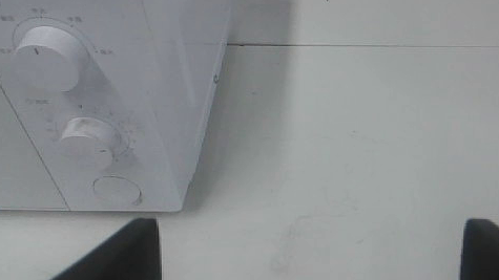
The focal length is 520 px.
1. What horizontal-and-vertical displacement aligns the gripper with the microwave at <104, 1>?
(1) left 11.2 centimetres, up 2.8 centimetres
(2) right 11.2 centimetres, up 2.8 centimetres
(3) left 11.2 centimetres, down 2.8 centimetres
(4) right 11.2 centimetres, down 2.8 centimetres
1
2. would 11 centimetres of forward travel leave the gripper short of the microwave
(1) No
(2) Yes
2
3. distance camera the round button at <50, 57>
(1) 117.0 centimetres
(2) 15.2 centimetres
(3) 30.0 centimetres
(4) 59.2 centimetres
3
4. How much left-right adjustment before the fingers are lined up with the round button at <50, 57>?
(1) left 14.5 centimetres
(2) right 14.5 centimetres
1
